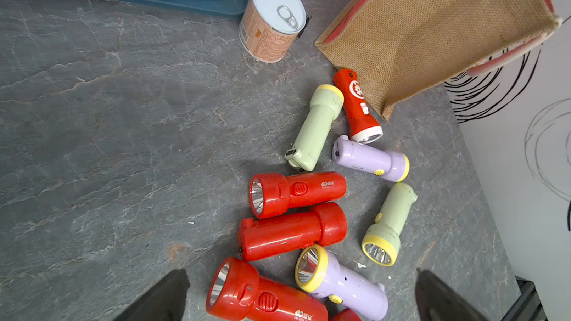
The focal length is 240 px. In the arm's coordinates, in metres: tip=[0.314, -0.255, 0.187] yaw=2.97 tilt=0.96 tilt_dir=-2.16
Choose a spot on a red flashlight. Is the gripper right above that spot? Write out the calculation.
Red flashlight: at (269, 299)
Where the gripper would land: (212, 257)
Error right in the picture ≈ 0.047 m
Error up in the picture ≈ -0.032 m
Picture right, in the arm's axes = (cos(yaw), sin(yaw)) = (cos(2.97), sin(2.97)) = (-0.985, 0.171)
Picture up, in the arm's axes = (-sin(yaw), cos(yaw)) = (-0.171, -0.985)
Move = error right × picture right + error up × picture up = 0.047 × (-0.985, 0.171) + (-0.032) × (-0.171, -0.985) = (-0.041, 0.040) m
Target = tip + move = (0.314, -0.255) + (-0.041, 0.040) = (0.273, -0.215) m
Length of the move = √((-0.041)² + 0.040²) = 0.057 m
Lined up (within 0.02 m)? 0.057 ≥ 0.02, so no
